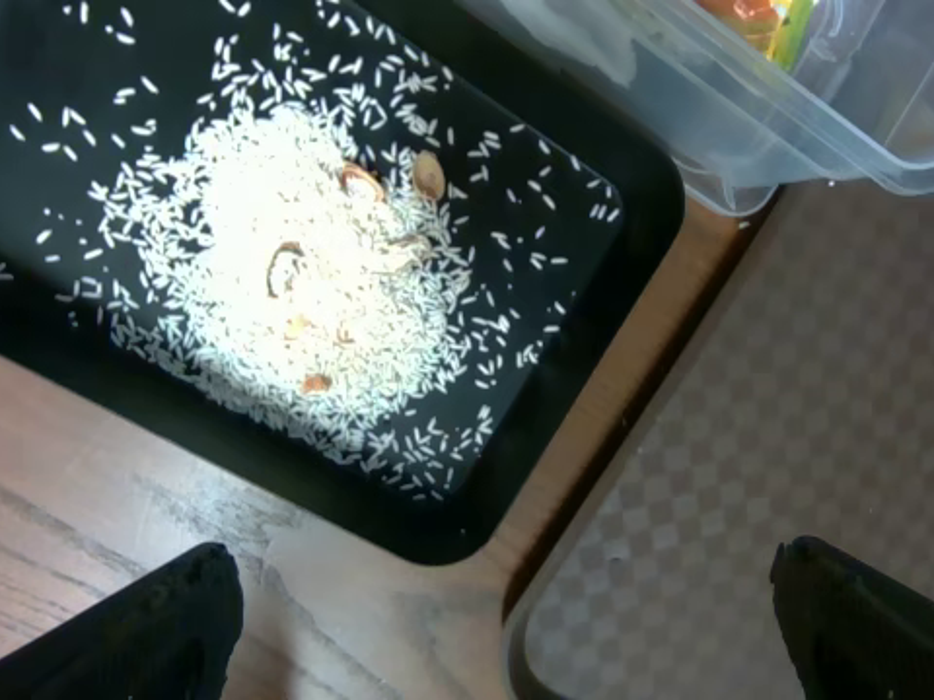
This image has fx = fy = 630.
Query: Determine whether the black tray at column 431, row 531 is positioned to the right of the gripper in the frame. (Y/N)
Result: N
Query: If we only count the gripper's forward direction, how far is the black tray at column 431, row 531 from the fingertips? Reply in plain English.
Result: 0.135 m.
